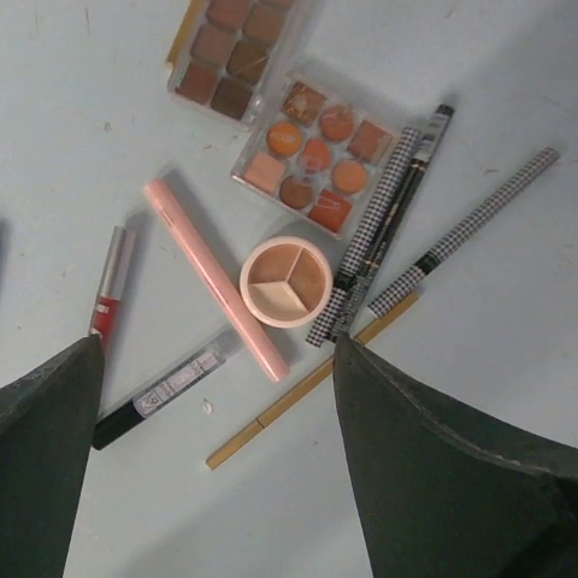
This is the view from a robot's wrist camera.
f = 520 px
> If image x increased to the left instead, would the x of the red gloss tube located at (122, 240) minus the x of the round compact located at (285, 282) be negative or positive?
positive
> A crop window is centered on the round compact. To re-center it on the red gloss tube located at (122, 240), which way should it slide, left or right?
left
